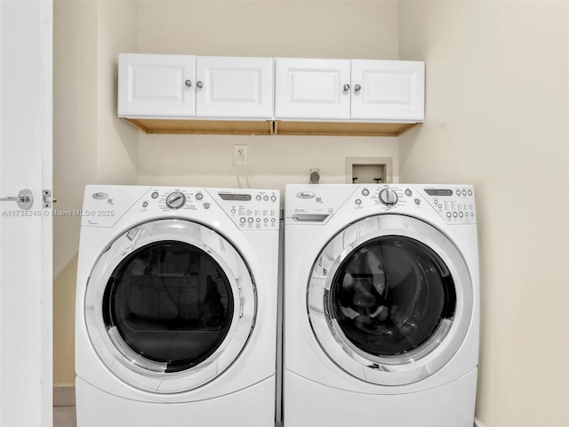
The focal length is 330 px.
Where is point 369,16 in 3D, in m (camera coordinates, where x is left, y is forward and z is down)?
(-0.51, 1.96, -1.18)

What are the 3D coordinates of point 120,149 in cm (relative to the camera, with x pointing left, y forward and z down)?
(83, 165, -32)

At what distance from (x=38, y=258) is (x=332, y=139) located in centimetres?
153

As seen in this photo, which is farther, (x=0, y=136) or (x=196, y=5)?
(x=196, y=5)

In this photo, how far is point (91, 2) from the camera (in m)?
1.40

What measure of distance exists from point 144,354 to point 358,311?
77 centimetres

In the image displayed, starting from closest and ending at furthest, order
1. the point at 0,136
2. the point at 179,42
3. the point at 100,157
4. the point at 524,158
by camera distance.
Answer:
the point at 0,136
the point at 524,158
the point at 100,157
the point at 179,42

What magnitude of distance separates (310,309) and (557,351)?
733mm

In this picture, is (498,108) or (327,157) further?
(327,157)

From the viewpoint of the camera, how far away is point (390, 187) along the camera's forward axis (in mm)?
1195

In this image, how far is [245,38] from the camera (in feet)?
6.31

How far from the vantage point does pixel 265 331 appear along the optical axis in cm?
115

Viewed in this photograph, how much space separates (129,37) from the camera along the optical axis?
1760mm

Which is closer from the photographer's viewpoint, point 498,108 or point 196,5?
point 498,108

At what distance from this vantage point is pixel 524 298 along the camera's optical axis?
1065 mm

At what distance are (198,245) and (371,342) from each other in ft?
2.31

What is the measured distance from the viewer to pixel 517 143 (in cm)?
108

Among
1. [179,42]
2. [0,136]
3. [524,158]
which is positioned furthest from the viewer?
[179,42]

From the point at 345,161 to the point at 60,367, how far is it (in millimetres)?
1748

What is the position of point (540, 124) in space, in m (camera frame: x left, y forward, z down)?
(-0.78, 1.00, -0.27)

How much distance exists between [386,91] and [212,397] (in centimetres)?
153

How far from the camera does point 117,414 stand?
1137mm

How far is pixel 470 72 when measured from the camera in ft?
4.33
